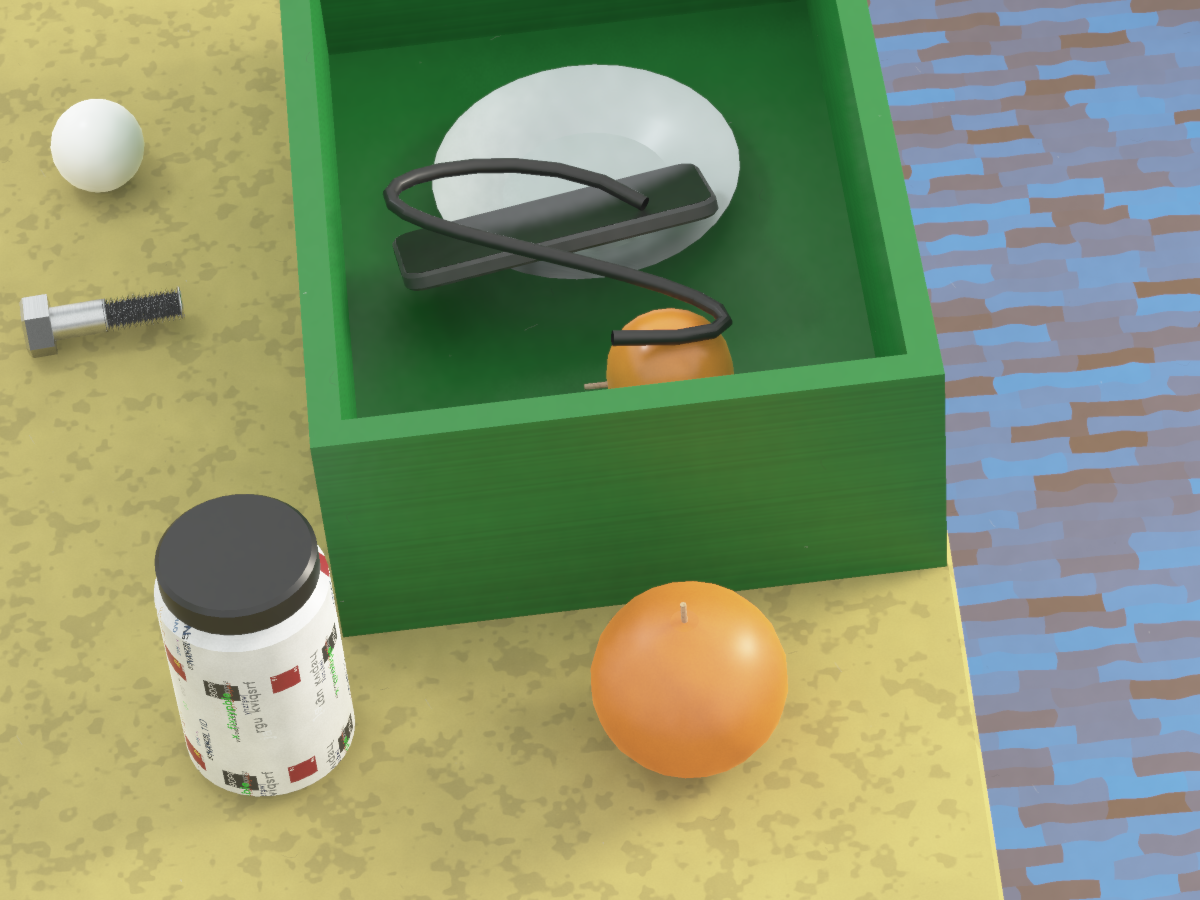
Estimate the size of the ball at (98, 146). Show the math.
Real size ≈ 4.3 cm
Opposite edges: (98, 99), (98, 191)
Size in pixels = 191 - 99 = 92 px
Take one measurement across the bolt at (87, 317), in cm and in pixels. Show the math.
Real size ≈ 7.3 cm
Opposite edges: (23, 328), (182, 302)
Size in pixels = √((182 - 23)² + (328 - 302)²) = 161 px
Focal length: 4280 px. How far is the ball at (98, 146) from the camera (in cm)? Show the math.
Depth = focal length · real size / size in pixels = 4280 · 4.3 / 92 = 200.0 cm
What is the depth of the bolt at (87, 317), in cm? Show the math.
Depth = focal length · real size / size in pixels = 4280 · 7.3 / 161 = 194.1 cm
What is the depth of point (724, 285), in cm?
194.7
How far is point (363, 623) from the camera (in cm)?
181.9
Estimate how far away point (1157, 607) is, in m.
2.764
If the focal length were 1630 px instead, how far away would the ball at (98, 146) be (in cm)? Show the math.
Depth = focal length · real size / size in pixels = 1630 · 4.3 / 92 = 76.2 cm
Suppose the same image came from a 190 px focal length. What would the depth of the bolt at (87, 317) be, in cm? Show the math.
Depth = focal length · real size / size in pixels = 190 · 7.3 / 161 = 8.6 cm
